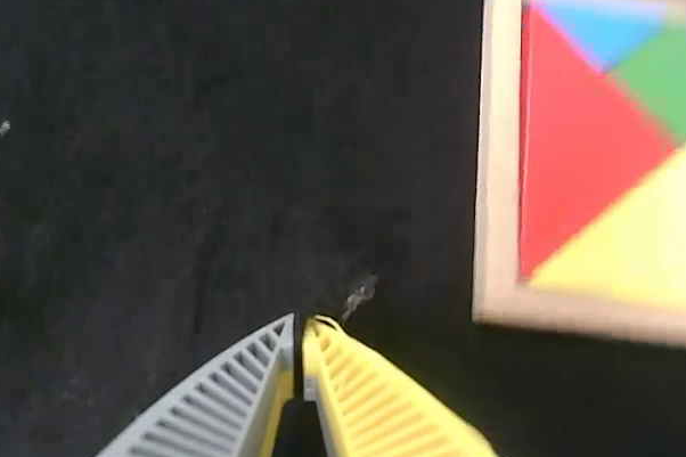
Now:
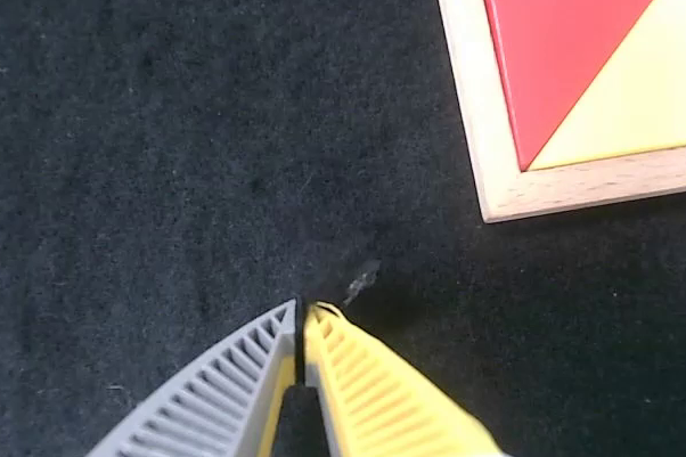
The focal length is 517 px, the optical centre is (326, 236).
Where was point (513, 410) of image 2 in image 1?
out of view
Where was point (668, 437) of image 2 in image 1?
out of view
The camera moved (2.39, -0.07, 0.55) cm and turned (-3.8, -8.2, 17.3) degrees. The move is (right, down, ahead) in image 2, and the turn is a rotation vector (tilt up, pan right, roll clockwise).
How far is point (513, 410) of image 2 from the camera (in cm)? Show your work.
In image 1: out of view, so can't triangulate
Depth ~ 12.8 cm
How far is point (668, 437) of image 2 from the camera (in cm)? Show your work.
In image 1: out of view, so can't triangulate
Depth ~ 12.3 cm
